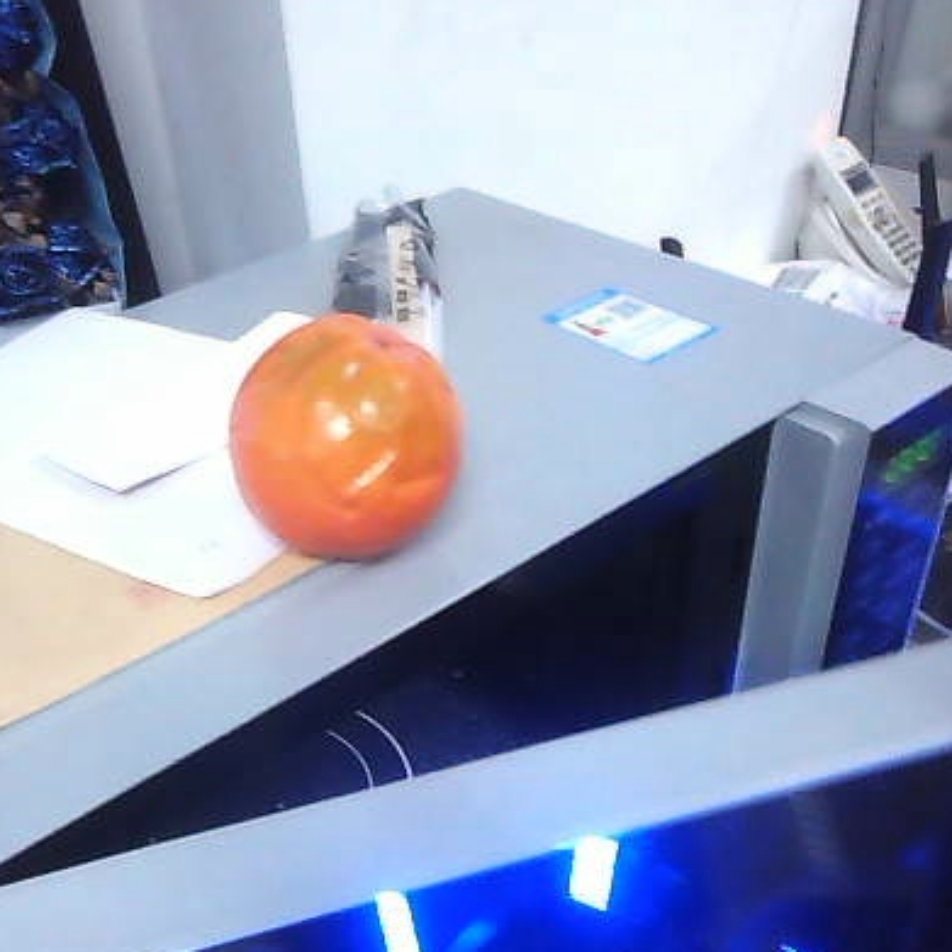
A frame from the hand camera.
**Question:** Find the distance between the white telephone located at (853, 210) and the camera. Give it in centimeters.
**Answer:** 101.8 cm

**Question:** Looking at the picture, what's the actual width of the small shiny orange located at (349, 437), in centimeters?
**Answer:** 7.4 cm

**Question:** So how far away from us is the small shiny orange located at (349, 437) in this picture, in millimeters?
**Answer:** 333 mm

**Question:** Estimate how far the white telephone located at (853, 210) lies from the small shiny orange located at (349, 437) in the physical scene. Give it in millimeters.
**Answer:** 873 mm

